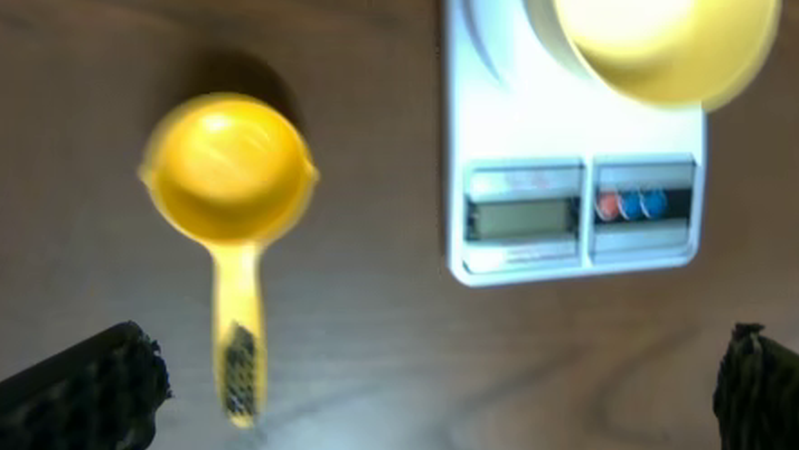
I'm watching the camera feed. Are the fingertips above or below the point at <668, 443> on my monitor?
Above
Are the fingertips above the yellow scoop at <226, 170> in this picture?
No
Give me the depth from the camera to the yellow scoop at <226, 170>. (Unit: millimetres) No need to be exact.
273 millimeters
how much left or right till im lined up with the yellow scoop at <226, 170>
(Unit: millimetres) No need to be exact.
Left: 102 millimeters
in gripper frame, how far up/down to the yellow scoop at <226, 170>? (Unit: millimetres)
Down: 53 millimeters
